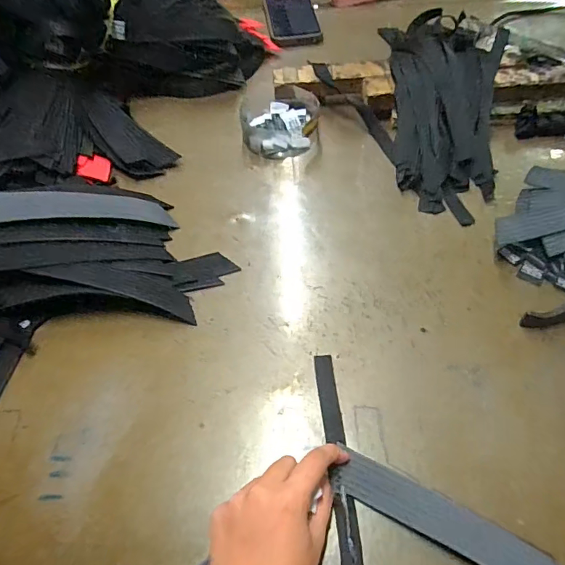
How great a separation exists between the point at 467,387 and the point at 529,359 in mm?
68

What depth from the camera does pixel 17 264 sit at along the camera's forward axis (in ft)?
1.469

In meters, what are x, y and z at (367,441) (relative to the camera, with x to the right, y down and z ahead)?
(0.070, 0.130, 0.362)

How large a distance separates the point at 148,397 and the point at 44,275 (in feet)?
0.543

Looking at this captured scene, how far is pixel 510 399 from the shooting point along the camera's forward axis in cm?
37.9

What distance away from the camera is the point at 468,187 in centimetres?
51.7

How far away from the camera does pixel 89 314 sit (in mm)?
452

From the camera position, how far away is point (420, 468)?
1.138 feet

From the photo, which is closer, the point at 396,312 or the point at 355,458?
the point at 355,458

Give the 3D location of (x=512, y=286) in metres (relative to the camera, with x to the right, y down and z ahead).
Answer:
(0.231, 0.004, 0.443)

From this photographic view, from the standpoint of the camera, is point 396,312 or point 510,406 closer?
point 510,406

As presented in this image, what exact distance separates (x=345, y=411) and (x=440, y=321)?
0.129 metres

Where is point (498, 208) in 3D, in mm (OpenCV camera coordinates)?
(241, -83, 494)

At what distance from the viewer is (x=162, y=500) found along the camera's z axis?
35.8cm

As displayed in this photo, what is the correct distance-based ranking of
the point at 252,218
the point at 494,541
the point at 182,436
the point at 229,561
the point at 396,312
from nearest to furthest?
the point at 229,561
the point at 494,541
the point at 182,436
the point at 396,312
the point at 252,218

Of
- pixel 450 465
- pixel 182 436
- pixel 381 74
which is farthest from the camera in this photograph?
pixel 381 74

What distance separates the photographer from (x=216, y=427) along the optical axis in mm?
383

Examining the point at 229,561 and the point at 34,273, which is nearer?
the point at 229,561

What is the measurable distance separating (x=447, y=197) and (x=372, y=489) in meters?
0.331

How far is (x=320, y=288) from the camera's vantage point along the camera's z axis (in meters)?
0.452

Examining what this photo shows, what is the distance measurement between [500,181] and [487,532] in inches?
14.70

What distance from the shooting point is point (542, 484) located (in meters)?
0.340

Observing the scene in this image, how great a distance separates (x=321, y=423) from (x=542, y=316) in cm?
22.7
